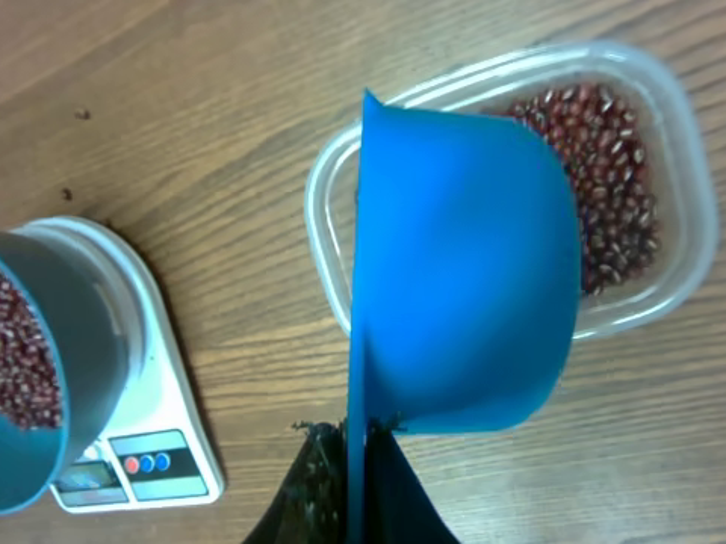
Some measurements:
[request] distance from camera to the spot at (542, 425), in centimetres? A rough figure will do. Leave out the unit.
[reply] 28
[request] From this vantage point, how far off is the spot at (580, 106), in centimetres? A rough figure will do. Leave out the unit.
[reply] 21
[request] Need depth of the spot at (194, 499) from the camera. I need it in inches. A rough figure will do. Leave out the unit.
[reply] 14
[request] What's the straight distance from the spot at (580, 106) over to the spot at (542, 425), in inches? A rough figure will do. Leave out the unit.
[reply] 7
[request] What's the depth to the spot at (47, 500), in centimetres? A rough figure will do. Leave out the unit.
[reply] 41
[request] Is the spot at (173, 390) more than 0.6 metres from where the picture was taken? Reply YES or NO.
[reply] NO.
